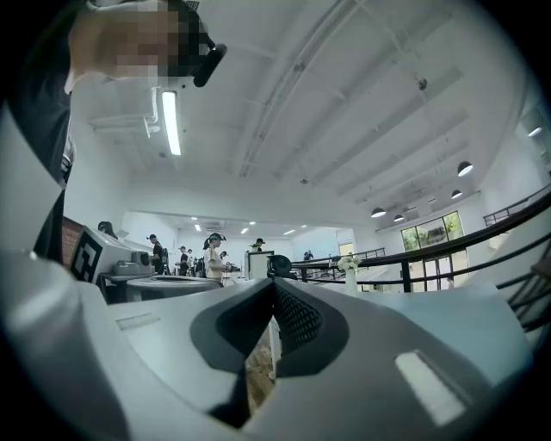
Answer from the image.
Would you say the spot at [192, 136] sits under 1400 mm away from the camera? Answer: Nope
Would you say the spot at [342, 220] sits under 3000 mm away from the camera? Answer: Nope
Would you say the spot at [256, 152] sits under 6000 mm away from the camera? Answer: Yep
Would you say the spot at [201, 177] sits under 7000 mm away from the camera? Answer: Yep
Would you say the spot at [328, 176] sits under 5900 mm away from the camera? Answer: Yep
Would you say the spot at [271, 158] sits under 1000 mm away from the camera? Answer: Nope
